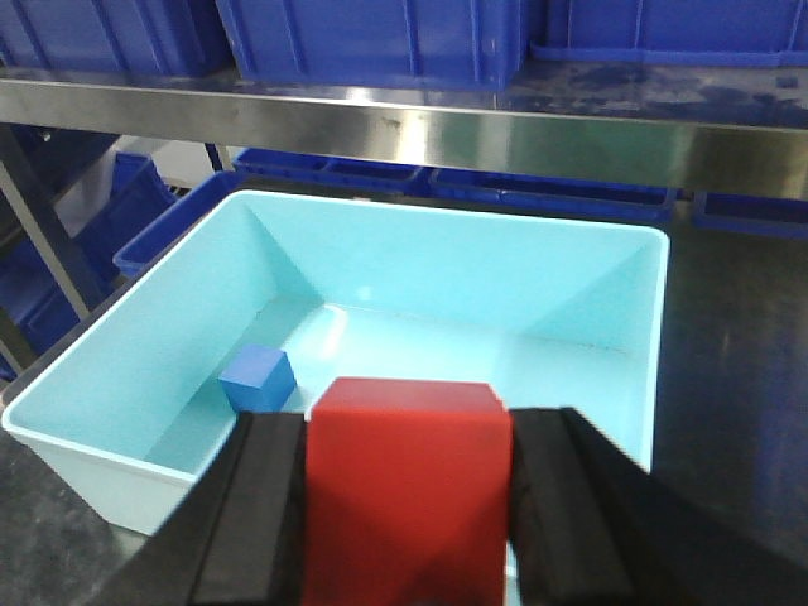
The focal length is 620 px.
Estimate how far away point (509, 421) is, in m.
0.102
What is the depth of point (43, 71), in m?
0.755
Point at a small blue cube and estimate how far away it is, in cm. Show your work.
Location: (256, 376)
Opposite edges: (219, 379), (294, 379)
Apparent span = 294 - 219 = 75 px
Physical span ≈ 5.2 cm
Distance from the camera = focal length × physical span / apparent span = 620 × 5.2 / 75 = 43.0 cm
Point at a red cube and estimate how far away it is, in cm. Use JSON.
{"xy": [408, 513], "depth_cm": 10.1}
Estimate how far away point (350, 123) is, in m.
0.612
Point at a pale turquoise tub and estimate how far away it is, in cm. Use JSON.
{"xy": [75, 423], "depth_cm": 36.3}
